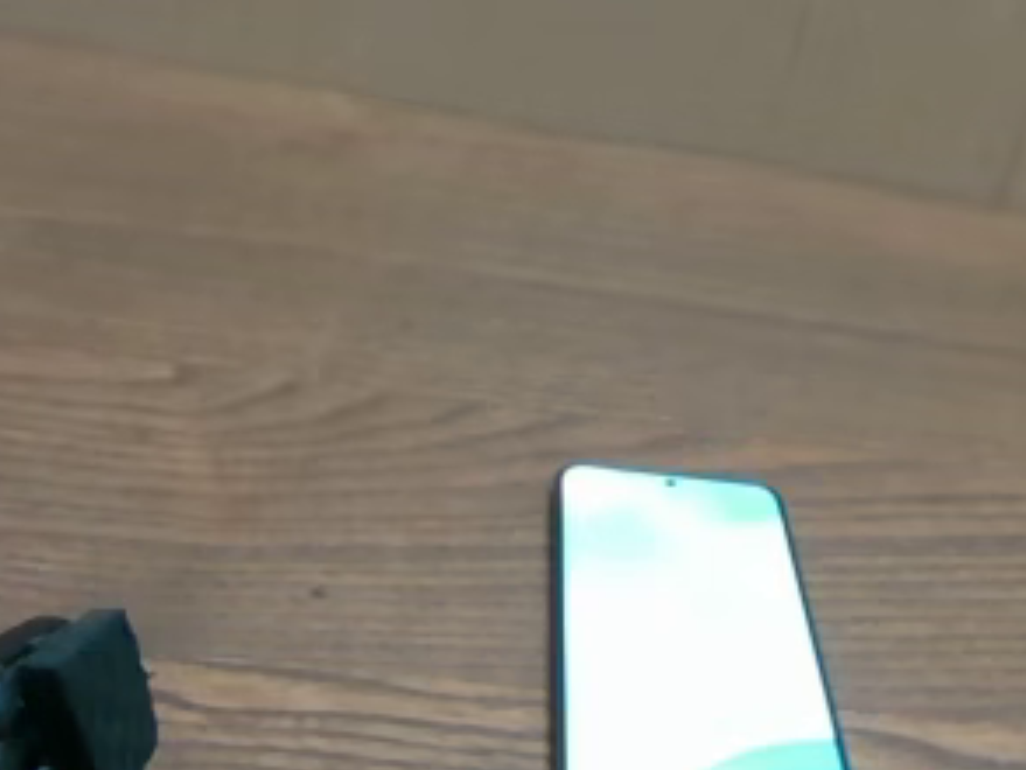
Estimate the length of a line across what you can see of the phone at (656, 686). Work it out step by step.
Physical size ~ 7.3 cm
Endpoints: (558, 686), (824, 686)
Size in the image = 824 - 558 = 266 px
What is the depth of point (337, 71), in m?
0.583
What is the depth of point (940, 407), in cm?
45.5
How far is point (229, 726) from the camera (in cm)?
27.0
